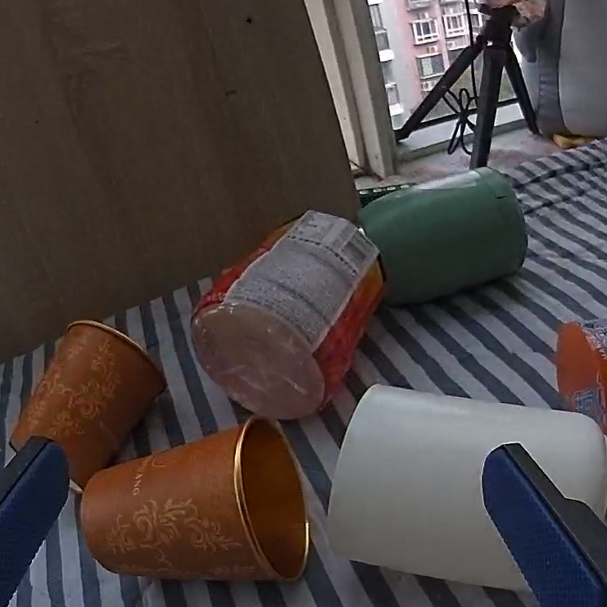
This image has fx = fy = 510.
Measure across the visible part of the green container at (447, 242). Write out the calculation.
True size ~ 7.4 cm
Edges: (431, 181), (462, 290)
Apparent size = sqrt((462 - 431)**2 + (290 - 181)**2) = 113 px
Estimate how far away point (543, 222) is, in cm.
37.4
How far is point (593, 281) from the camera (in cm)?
30.2
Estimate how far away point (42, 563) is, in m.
0.228
